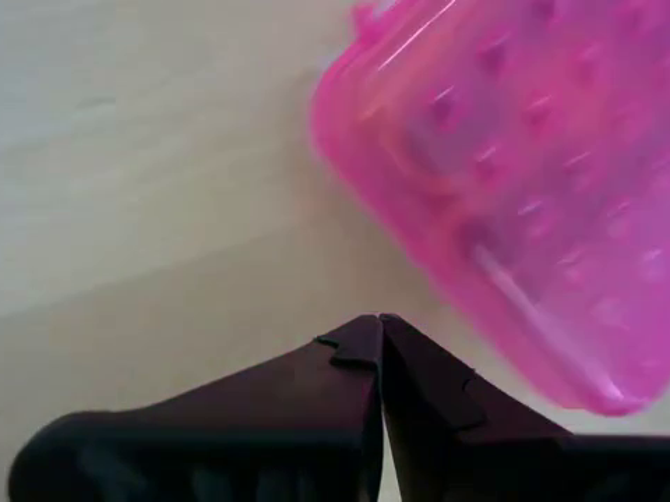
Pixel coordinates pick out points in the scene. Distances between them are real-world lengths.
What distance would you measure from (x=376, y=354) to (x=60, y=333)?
0.384ft

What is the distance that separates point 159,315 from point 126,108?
0.227 ft

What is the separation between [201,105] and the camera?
14.9 cm

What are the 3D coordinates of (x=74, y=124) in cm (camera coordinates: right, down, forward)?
(-8.2, -4.0, 13.8)

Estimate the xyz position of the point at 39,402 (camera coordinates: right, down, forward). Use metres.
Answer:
(-0.098, 0.050, 0.145)

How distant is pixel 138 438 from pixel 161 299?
0.13 m

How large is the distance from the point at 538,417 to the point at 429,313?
4.91 inches

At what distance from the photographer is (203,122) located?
5.89 inches

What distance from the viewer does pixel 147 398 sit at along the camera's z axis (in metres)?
0.16

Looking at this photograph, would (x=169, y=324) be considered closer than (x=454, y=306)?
Yes

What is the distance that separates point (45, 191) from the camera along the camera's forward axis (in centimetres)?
13.9

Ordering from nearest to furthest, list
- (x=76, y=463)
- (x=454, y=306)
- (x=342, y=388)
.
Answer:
(x=76, y=463) → (x=342, y=388) → (x=454, y=306)

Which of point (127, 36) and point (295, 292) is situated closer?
point (127, 36)

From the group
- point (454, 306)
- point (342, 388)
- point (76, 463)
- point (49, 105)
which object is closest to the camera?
point (76, 463)

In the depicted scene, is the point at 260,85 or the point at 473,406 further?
the point at 260,85

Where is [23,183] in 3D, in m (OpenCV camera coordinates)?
(-0.097, -0.021, 0.136)

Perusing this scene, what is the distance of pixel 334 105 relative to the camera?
6.27 inches

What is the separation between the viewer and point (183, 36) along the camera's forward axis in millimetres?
144

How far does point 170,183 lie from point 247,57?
4.9cm

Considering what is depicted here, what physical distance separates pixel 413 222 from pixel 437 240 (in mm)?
12

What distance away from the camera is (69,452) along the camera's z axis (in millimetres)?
34

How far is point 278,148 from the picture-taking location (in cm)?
15.8

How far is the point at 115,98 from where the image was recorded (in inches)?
5.54
